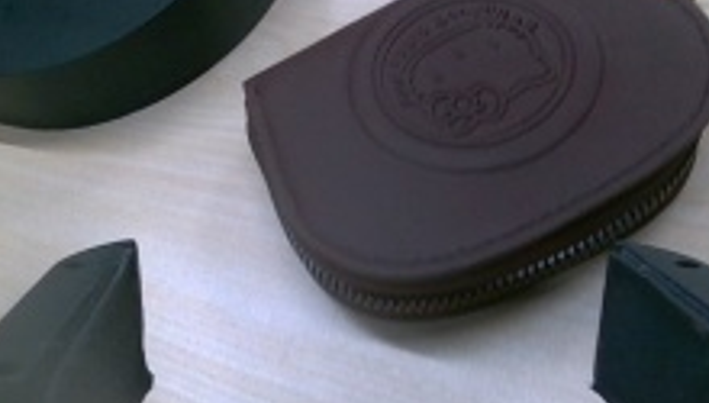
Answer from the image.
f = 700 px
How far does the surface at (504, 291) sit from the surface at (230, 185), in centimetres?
8.9 cm
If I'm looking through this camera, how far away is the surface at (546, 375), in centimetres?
16.0 cm
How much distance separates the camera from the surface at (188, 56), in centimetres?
22.5 cm
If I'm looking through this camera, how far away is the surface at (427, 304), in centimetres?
15.8 cm
